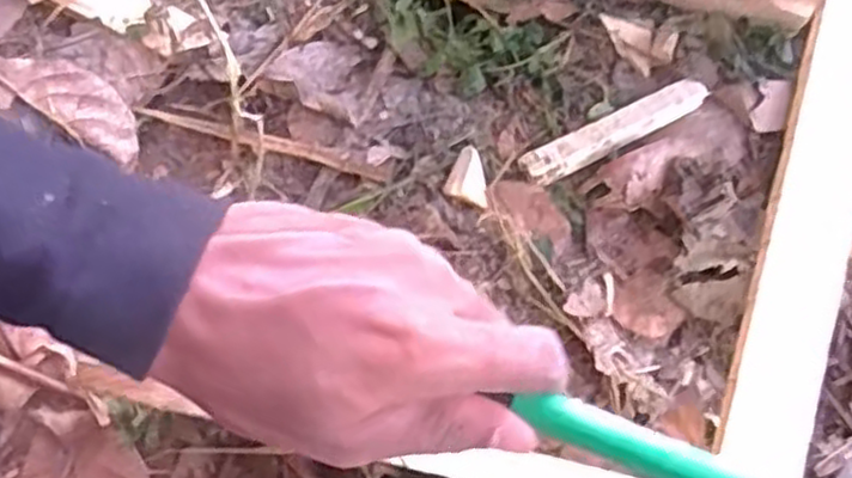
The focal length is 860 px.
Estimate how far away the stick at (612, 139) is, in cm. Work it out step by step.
Endpoints: (527, 173), (708, 88)
Actual size ≈ 12.3 cm
Apparent size = √((708 - 527)² + (173 - 88)²) = 200 px
Distance from the camera = focal length · actual size / apparent size = 860 · 12.3 / 200 = 52.9 cm
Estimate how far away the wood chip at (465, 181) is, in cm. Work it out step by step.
Endpoints: (470, 144), (470, 203)
Actual size ≈ 3.6 cm
Apparent size = 203 - 144 = 59 px
Distance from the camera = focal length · actual size / apparent size = 860 · 3.6 / 59 = 52.5 cm
